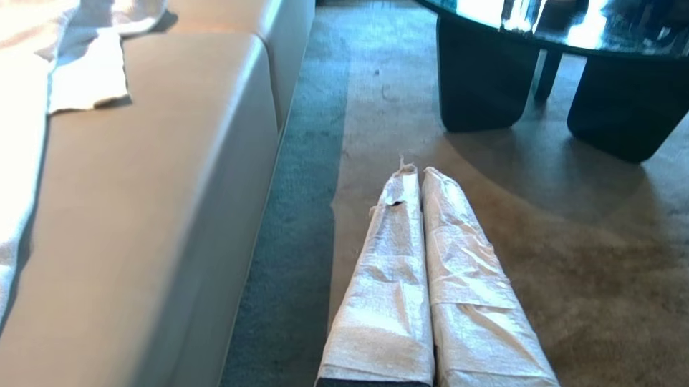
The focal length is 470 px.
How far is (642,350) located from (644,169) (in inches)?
22.99

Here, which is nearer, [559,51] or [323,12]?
[559,51]

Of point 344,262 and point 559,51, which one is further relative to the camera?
point 344,262

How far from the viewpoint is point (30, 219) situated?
488 mm

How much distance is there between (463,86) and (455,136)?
15.8 centimetres

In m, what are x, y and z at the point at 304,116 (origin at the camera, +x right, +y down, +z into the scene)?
(-0.120, -0.234, 1.436)

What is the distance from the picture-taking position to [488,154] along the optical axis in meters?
1.273

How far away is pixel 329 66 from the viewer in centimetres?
166.5

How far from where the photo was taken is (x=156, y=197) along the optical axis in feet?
1.715

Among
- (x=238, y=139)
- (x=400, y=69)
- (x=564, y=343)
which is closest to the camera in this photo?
(x=238, y=139)

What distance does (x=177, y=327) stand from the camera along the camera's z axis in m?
0.465

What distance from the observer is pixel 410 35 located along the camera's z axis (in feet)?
6.045

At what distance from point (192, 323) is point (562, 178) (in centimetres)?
102.3

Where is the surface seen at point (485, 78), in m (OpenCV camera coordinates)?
(0.378, -0.307, 1.227)

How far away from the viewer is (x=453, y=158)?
4.142 feet

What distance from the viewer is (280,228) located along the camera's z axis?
109.3 cm

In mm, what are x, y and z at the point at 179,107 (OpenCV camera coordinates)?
(-223, -116, 653)

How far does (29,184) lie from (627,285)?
103.9 cm

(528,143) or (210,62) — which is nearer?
(210,62)

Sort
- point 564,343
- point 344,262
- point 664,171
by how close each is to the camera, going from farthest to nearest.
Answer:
point 664,171 > point 344,262 > point 564,343

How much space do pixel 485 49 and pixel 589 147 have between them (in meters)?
0.431

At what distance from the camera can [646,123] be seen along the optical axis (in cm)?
114.3

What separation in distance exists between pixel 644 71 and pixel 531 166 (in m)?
0.346
